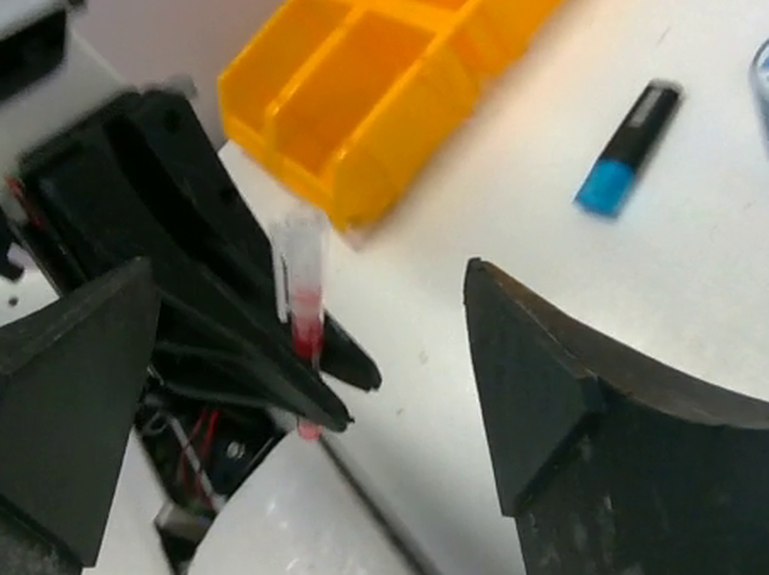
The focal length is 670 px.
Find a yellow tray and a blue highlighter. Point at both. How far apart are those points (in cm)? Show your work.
Yellow tray: at (370, 63), depth ≈ 62.0 cm
Blue highlighter: at (611, 178), depth ≈ 43.5 cm
Offset across the image ≈ 18.5 cm
Depth offset = 62.0 - 43.5 = 18.5 cm
Distance = √(offset across the image² + depth offset²) = √(18.5² + 18.5²) = 26.2 cm
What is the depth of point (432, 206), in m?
0.533
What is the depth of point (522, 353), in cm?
10.5
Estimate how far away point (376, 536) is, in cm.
40.7
